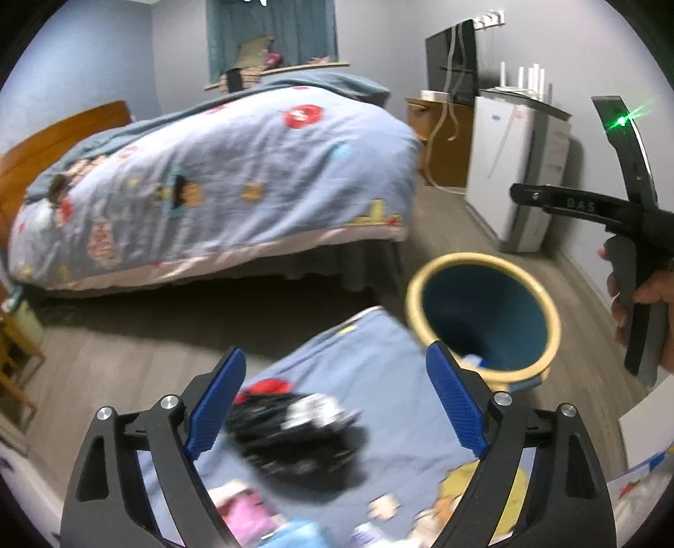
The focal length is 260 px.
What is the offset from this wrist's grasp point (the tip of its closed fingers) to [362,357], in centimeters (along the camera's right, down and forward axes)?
(3.3, 6.9, 20.0)

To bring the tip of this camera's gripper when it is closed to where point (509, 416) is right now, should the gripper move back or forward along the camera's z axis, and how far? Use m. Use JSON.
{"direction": "back", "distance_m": 0.072}

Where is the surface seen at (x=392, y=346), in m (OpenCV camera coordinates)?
(0.074, 0.092, 0.338)

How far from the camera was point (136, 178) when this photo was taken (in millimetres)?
461

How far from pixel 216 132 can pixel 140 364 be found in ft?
2.196

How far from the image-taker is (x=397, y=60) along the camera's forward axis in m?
1.995

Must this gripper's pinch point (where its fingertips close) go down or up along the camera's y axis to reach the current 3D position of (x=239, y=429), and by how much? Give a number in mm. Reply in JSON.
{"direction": "down", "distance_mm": 104}

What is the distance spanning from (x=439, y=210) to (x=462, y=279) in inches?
31.18

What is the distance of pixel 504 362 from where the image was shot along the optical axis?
0.448 metres

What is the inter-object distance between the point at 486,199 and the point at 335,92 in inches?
29.23

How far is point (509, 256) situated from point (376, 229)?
0.775 m

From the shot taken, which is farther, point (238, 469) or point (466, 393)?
point (238, 469)

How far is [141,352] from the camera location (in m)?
0.610

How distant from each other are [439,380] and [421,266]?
778 millimetres

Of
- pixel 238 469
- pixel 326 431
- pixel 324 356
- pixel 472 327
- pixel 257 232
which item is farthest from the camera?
pixel 472 327

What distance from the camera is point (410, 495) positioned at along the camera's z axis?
195 millimetres

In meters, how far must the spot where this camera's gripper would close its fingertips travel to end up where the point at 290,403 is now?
0.154

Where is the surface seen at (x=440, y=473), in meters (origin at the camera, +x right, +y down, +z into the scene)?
(0.112, 0.213, 0.208)

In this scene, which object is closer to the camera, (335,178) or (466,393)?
(466,393)

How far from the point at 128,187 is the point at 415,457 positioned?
0.783 meters

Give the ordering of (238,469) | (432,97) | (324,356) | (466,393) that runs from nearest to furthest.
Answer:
(466,393)
(238,469)
(324,356)
(432,97)

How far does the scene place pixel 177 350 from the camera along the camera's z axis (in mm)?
620

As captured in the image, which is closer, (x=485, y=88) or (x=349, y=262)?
(x=349, y=262)

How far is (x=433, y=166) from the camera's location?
127.7 centimetres

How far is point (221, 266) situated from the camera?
50.0cm

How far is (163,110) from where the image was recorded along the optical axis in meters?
2.190

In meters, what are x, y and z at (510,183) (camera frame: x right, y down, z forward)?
(0.611, -0.337, 0.724)
